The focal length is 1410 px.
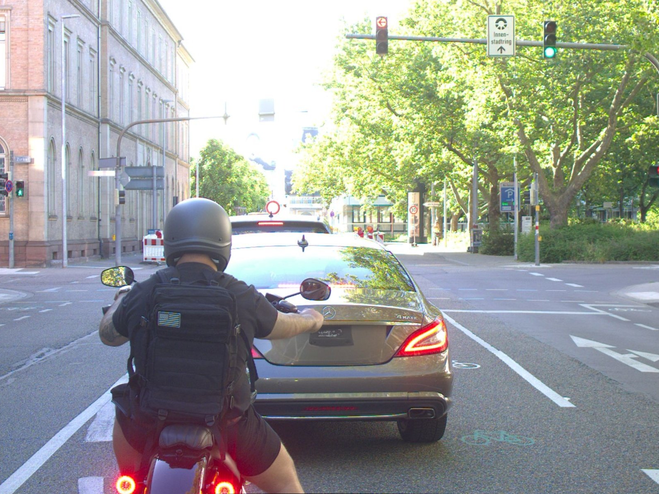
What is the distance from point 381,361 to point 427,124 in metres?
65.7

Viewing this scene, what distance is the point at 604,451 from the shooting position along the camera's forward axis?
9567 mm

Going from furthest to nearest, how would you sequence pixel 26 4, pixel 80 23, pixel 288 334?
1. pixel 80 23
2. pixel 26 4
3. pixel 288 334

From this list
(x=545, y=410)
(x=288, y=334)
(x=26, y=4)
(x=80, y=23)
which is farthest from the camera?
(x=80, y=23)

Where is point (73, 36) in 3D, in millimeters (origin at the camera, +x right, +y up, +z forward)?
(-9354, 7619, 51447)

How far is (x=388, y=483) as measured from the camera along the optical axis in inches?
330

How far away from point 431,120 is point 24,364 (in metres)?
55.6

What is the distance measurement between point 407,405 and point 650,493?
59.0 inches

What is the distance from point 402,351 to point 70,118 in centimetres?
4394

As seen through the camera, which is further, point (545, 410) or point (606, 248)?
point (606, 248)

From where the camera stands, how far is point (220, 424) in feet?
16.0

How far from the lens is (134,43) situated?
6554cm

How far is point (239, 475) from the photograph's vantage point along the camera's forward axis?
4952 millimetres

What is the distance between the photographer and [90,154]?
55.2 metres

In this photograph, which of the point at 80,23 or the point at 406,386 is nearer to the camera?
the point at 406,386

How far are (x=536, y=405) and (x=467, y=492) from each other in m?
4.02

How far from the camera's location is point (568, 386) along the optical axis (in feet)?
43.9

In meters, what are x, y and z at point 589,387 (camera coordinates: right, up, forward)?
(2.44, -1.32, 13.29)

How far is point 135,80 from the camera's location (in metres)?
66.5

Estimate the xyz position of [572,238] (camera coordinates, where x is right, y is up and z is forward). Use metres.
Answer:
(9.53, 0.31, 55.48)

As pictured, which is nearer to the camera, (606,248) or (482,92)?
(606,248)

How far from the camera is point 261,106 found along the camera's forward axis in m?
52.1

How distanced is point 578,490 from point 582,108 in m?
47.4
